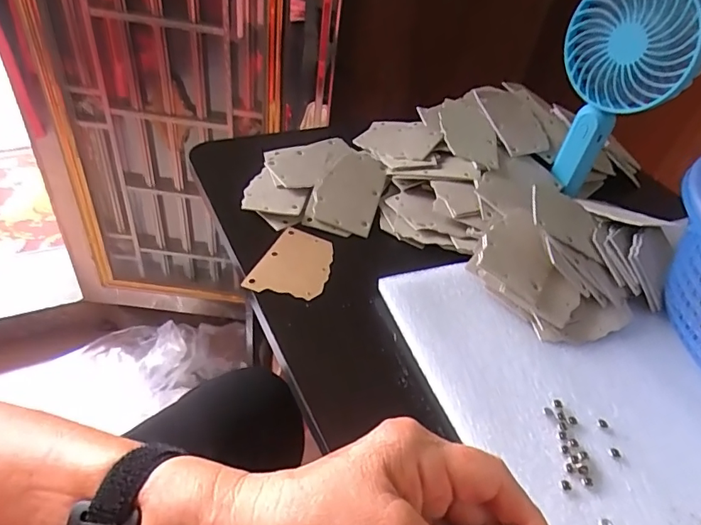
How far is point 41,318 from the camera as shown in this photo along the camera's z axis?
112.1 cm

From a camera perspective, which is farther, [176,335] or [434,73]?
[434,73]

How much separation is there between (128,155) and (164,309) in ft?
1.329

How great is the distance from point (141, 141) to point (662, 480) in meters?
0.856

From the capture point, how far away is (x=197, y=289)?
43.16 inches

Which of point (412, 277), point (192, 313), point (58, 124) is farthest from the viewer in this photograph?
point (192, 313)

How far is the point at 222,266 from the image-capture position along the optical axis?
3.487 ft

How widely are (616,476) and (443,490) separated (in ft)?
0.457

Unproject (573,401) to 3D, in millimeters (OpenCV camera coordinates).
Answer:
(147, 92, 327)

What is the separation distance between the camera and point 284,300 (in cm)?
37.1

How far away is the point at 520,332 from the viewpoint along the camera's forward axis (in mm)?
365

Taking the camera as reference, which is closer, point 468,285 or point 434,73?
point 468,285

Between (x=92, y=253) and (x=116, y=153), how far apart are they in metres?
0.253

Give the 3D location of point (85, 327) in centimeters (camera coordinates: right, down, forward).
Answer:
(-61.4, 15.0, 114.8)

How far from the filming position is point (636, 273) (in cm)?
38.9

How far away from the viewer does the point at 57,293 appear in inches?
42.91

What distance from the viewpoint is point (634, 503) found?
283 millimetres

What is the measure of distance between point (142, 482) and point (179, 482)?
0.018 meters

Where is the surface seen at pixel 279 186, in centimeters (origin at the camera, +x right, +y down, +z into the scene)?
(-6.5, -6.9, 45.4)

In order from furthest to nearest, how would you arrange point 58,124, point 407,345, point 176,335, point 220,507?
point 176,335, point 58,124, point 407,345, point 220,507

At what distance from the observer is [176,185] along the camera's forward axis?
960 millimetres

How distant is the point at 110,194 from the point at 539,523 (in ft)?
2.986

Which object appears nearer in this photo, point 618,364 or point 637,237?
point 618,364
